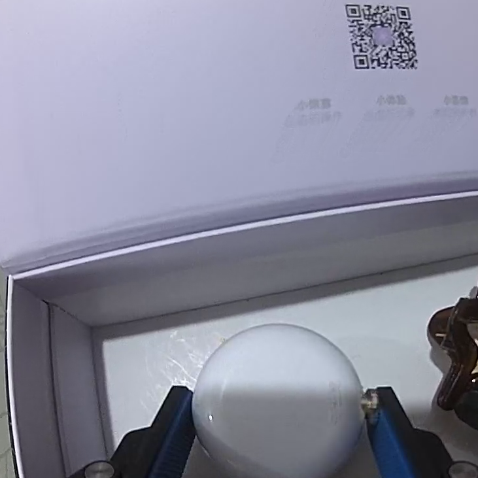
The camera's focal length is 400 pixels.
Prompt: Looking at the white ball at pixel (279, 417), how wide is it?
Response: 1.8 in

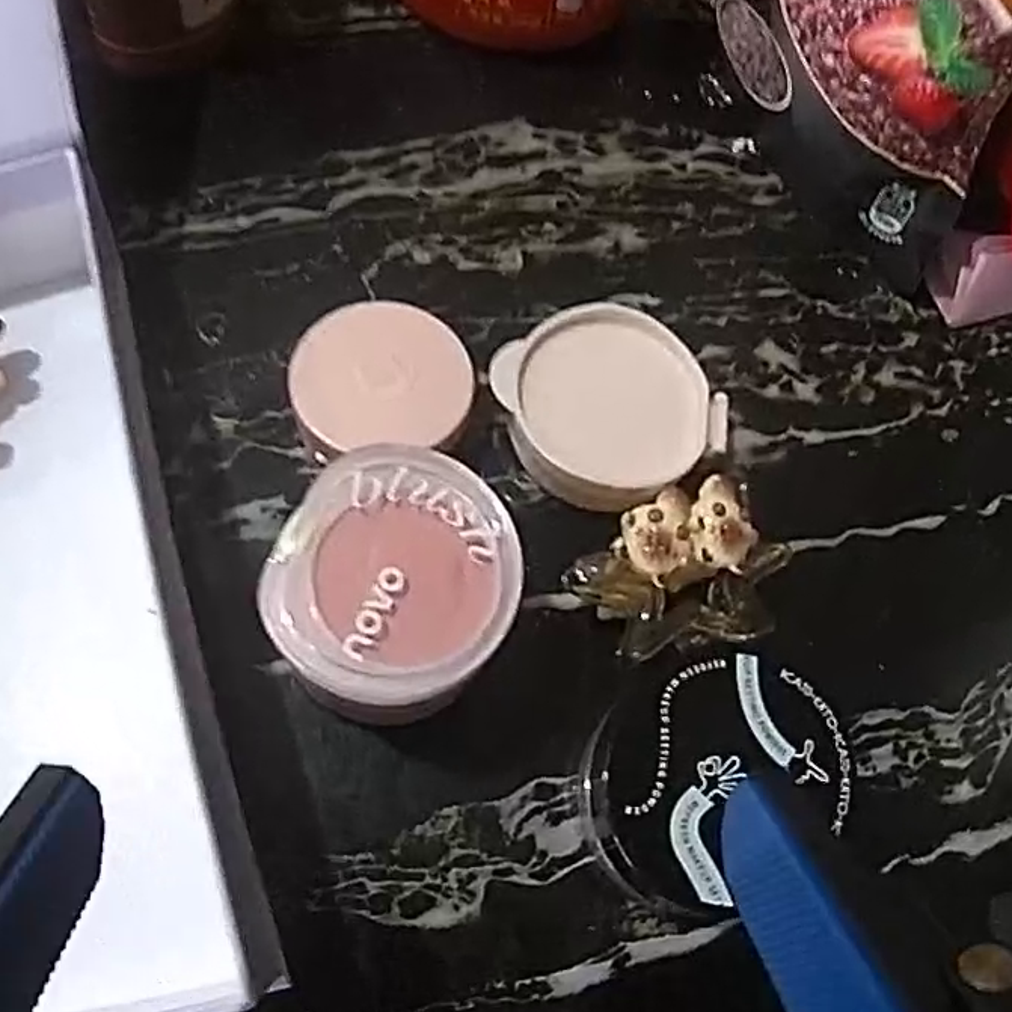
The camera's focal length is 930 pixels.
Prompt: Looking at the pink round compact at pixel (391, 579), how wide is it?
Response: 2.0 in

